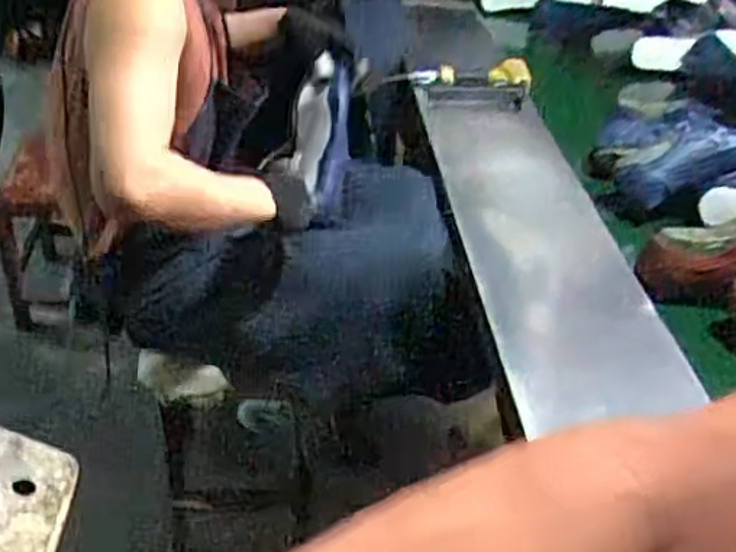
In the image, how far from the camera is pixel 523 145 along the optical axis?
1.643 meters

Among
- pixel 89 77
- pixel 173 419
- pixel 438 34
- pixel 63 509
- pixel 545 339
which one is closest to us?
pixel 63 509

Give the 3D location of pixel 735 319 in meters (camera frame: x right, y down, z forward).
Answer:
(0.457, 0.058, 1.118)

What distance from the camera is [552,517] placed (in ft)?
0.970

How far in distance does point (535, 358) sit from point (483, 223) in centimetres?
50.3

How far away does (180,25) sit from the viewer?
101.0cm

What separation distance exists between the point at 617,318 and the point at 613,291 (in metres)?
0.038

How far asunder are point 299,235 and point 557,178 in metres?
0.573

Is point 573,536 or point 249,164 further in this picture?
point 249,164

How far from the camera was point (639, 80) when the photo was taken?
201.2 centimetres

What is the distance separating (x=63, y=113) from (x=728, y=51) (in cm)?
156.4

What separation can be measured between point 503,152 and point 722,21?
953 mm

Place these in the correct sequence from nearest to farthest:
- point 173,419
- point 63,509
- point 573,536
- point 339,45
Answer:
1. point 573,536
2. point 63,509
3. point 173,419
4. point 339,45

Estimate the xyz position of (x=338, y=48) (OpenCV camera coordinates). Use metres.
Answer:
(-0.066, -0.456, 1.727)

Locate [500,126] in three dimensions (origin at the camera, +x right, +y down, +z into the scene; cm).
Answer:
(24.6, -28.1, 166.8)

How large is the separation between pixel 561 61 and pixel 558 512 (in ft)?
6.815

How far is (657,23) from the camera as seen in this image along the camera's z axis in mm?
2339

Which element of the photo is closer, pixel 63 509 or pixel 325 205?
pixel 63 509

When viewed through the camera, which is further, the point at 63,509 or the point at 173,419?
the point at 173,419

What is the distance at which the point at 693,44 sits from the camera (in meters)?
2.038

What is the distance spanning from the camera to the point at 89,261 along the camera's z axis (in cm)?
128.2

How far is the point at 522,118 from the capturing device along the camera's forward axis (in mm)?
1703

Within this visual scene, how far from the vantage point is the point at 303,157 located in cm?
123.4
